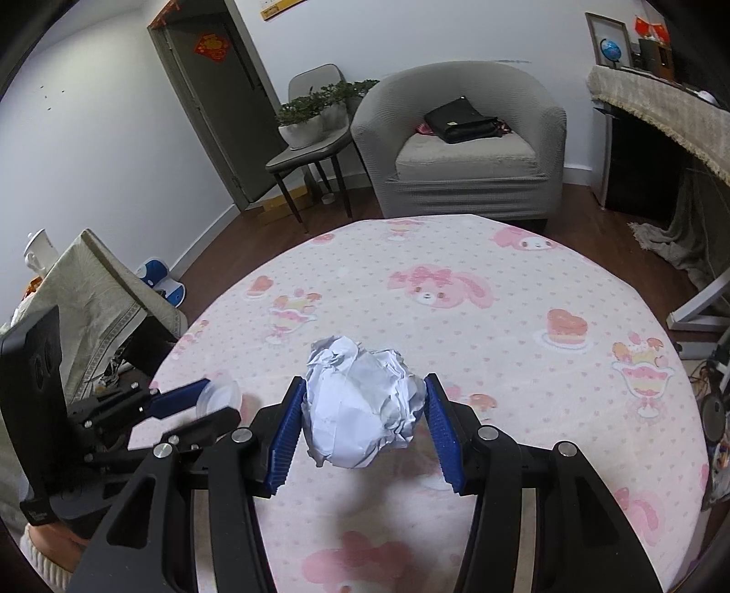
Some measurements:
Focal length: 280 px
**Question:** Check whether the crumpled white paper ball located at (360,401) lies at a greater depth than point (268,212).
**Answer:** no

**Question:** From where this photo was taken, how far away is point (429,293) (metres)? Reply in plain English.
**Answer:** The depth is 0.209 meters.

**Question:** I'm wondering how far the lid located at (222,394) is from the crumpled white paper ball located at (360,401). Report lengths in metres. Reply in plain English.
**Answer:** Around 0.131 meters, point to point.

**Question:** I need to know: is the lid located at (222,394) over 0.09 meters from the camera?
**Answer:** yes

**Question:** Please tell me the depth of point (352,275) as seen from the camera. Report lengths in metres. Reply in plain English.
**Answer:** 0.250 meters or so.

